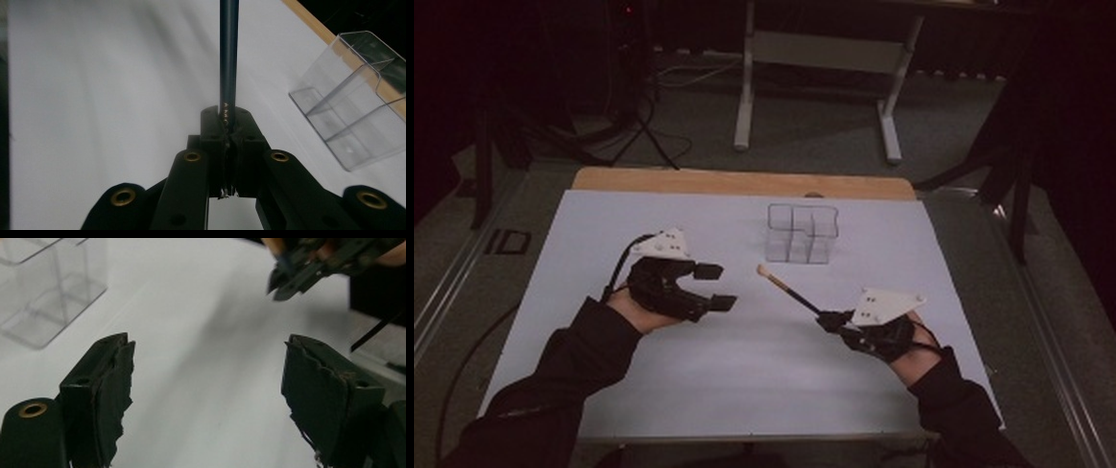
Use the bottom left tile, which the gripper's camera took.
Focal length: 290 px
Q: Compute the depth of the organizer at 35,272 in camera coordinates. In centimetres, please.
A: The z-distance from the camera to the organizer at 35,272 is 23.1 cm.
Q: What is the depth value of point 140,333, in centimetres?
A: From where the picture was taken, point 140,333 is about 32.7 cm away.
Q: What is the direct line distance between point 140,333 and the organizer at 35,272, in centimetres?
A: In the real scene, point 140,333 and the organizer at 35,272 are separated by 12.6 cm, point to point.
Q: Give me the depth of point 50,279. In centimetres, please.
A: From the viewpoint of this photo, point 50,279 is 25.1 cm away.
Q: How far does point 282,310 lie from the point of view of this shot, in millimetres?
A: The camera sees point 282,310 at a depth of 415 mm.
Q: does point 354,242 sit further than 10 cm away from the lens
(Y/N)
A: Y
